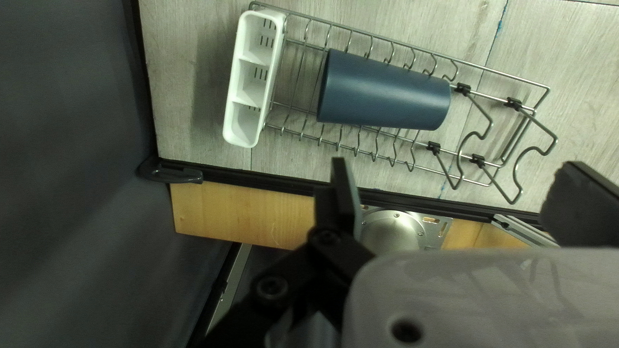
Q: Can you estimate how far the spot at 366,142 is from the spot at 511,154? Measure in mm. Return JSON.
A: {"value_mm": 208}
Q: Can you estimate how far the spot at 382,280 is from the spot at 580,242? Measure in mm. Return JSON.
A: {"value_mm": 99}
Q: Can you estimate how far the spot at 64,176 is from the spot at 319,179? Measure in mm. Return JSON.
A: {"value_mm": 340}
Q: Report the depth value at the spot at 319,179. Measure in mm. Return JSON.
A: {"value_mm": 562}
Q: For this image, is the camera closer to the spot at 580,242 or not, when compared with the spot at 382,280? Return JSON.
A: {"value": false}
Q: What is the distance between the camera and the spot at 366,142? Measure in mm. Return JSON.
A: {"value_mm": 519}
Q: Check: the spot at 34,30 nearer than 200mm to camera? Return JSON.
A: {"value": false}
